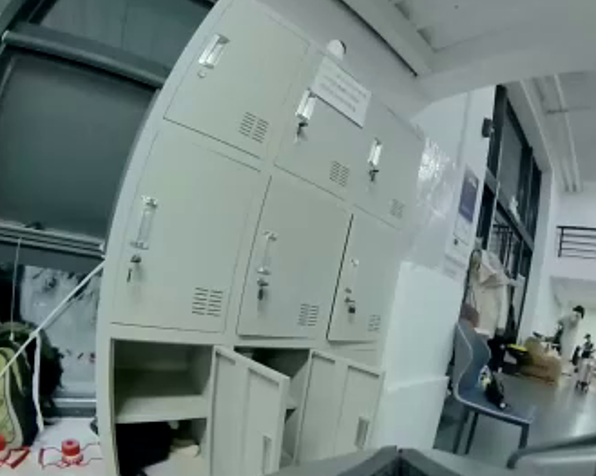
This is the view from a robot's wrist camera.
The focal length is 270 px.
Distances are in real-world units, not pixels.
- Distance of the spot at (x=439, y=234) relative to the spot at (x=479, y=75)?
- 3.9 ft
- What distance separates the spot at (x=453, y=133) from the camera?
- 7.0 ft
- What's the 3D distance the spot at (x=453, y=133) to the spot at (x=551, y=142)?
- 14.3 ft
- From this vantage point, how far off is the spot at (x=178, y=172)?
- 2.2 ft
- What is the distance between the camera and the spot at (x=424, y=435)?
- 3.3 ft
- Along the viewing direction, how far away is the spot at (x=479, y=75)?
- 5.1 ft
- Given 10 ft, is the spot at (x=439, y=234) nearer the camera than that?
- yes
